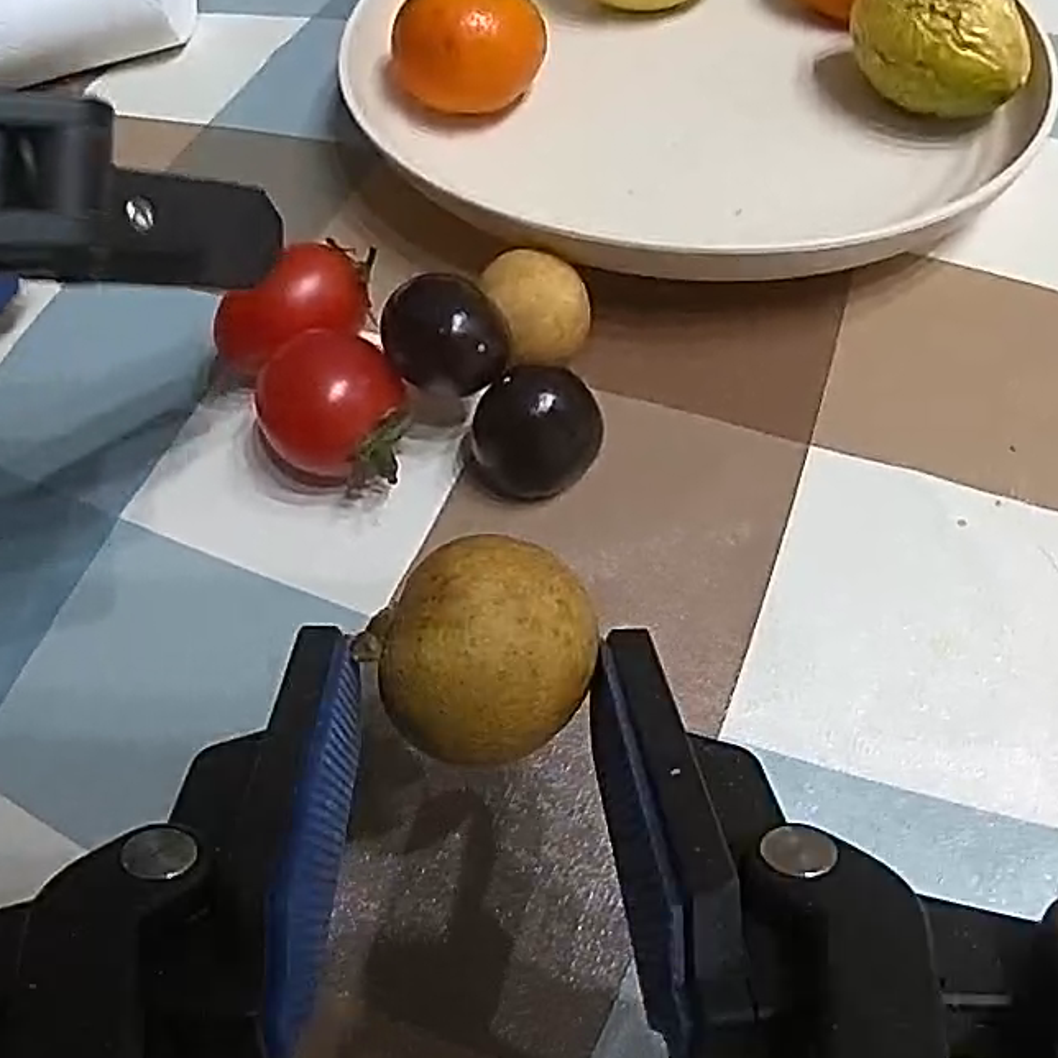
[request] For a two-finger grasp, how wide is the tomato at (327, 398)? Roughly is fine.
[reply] 3 centimeters
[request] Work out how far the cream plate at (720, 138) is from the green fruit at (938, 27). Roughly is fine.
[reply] 7 centimeters
